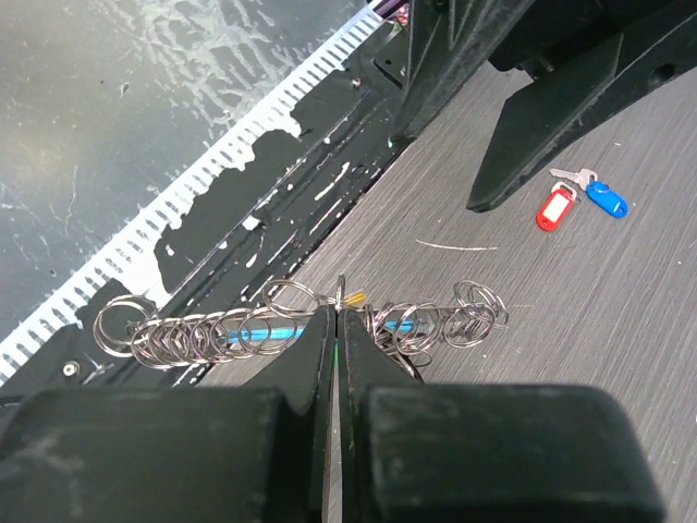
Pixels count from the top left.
Tell which is farther away: the point at (147,382) or the point at (334,198).
point at (334,198)
the camera and the point at (235,240) less than 0.5 m apart? Yes or no?
Yes
Could you estimate how far the point at (203,284) is from the camera, in meters? Roughly is fine.
0.35
From the viewpoint of this shot, is the point at (422,199) under 0.9 m away? Yes or no?
Yes
